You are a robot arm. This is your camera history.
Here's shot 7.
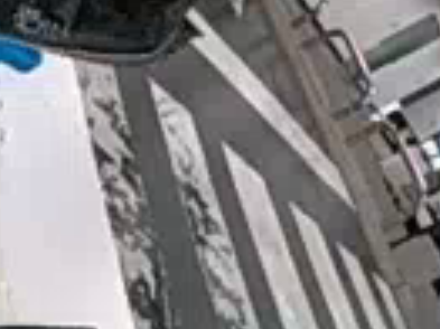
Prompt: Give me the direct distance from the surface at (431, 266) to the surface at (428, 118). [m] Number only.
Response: 1.63

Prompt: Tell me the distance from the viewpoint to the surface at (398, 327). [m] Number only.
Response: 6.15

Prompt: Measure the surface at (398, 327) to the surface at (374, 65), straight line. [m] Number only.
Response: 3.05

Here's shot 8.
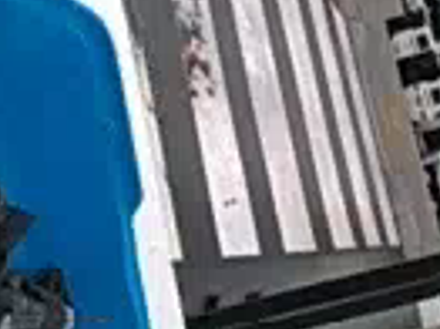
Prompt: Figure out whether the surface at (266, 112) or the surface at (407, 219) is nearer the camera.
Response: surface at (266, 112)

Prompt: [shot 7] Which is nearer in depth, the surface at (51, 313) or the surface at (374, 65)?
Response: surface at (51, 313)

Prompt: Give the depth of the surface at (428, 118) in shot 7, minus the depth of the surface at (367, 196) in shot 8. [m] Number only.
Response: 2.07

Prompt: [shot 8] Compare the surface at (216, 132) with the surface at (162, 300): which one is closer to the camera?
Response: surface at (162, 300)

